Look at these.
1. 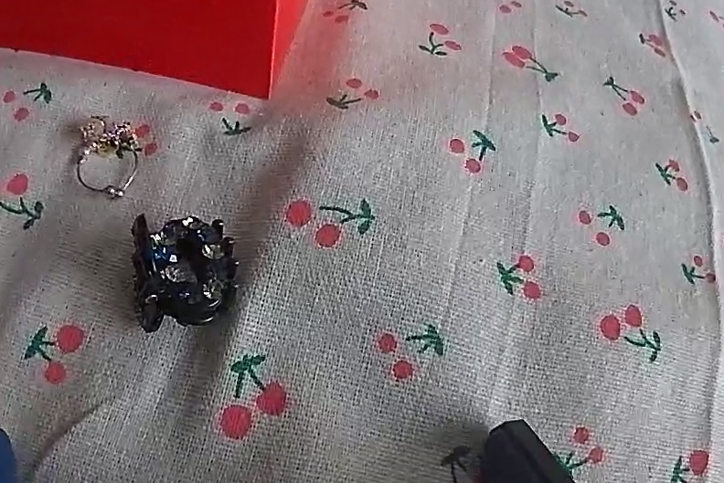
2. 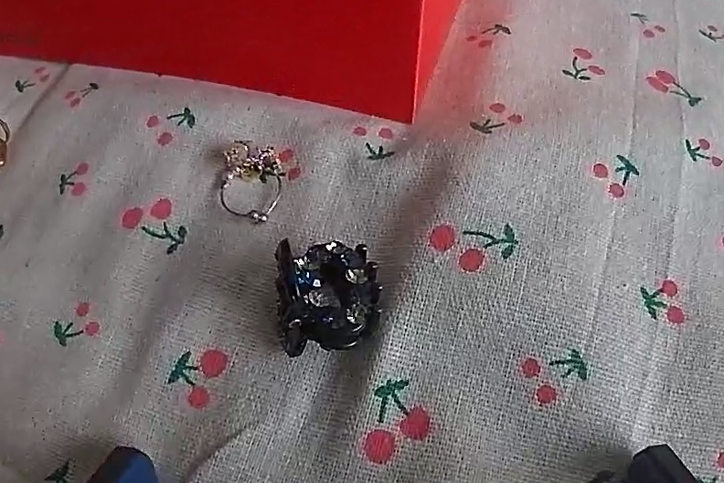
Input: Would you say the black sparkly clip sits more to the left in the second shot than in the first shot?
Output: no
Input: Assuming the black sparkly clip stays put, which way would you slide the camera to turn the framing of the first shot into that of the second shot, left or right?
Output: left
